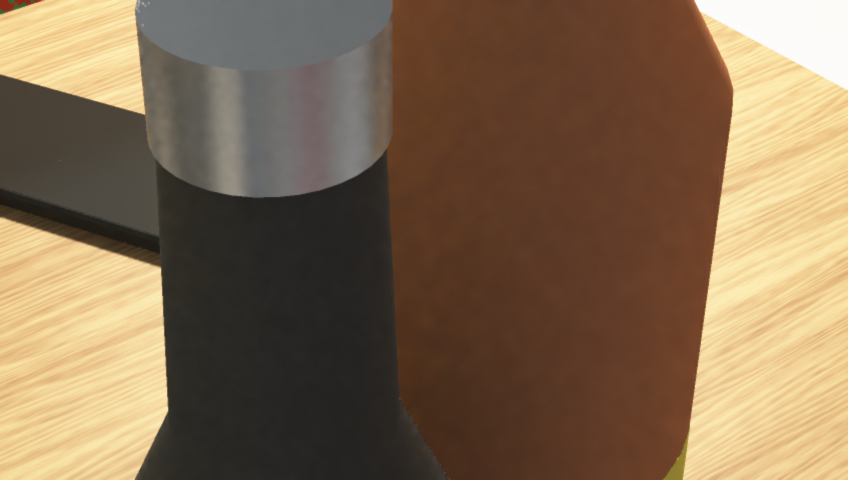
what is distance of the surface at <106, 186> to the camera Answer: I'd estimate 27.0 in.
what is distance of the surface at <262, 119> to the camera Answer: I'd estimate 7.6 in.
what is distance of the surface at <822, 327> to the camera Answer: I'd estimate 24.9 in.
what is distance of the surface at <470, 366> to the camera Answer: I'd estimate 12.1 in.
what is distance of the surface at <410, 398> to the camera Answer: I'd estimate 12.4 in.
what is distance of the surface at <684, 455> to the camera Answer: I'd estimate 14.2 in.
